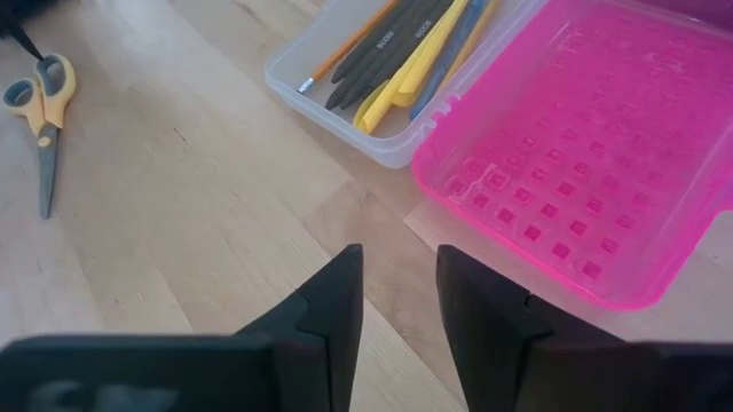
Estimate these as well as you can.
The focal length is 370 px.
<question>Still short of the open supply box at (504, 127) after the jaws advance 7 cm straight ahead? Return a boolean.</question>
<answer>True</answer>
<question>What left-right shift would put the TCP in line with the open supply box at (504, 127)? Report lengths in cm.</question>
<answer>7.9 right</answer>
